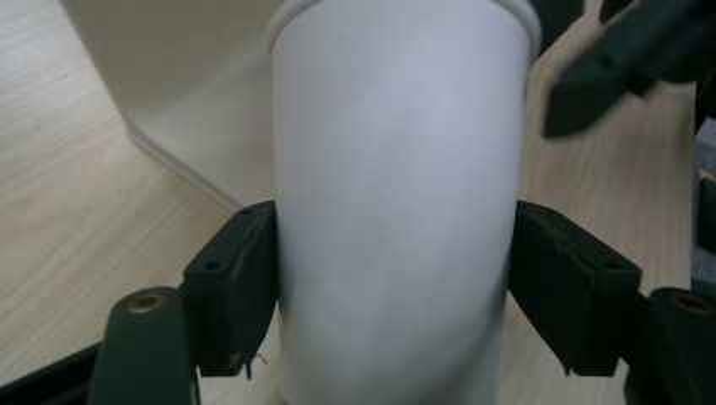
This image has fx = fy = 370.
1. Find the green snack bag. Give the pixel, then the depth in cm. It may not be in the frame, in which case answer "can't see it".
can't see it
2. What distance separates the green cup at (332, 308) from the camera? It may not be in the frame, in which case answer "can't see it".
can't see it
